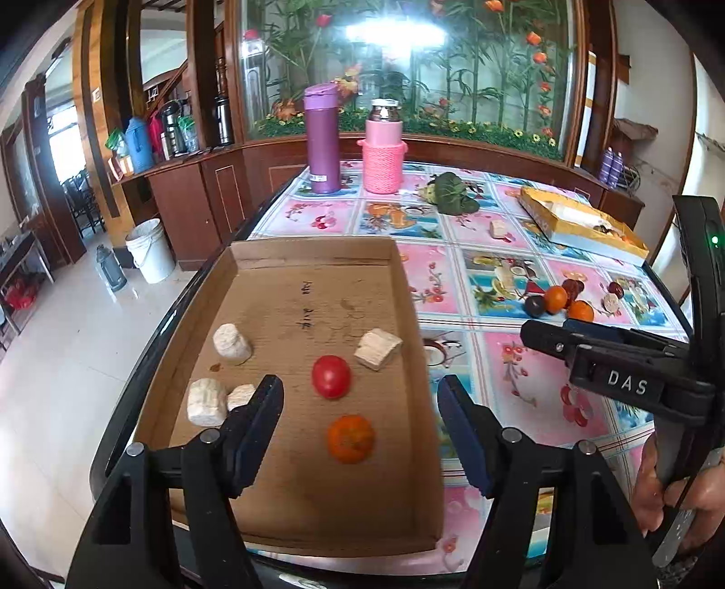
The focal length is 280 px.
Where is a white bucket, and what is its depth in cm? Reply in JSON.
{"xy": [147, 244], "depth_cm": 136.3}
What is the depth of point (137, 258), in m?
1.397
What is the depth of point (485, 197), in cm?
52.7
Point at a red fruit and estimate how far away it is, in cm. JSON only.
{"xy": [331, 371], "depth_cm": 19.8}
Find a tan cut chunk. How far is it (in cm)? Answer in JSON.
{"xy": [376, 346], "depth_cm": 21.6}
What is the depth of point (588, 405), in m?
0.187
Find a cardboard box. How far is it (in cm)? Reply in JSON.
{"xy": [303, 299], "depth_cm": 29.1}
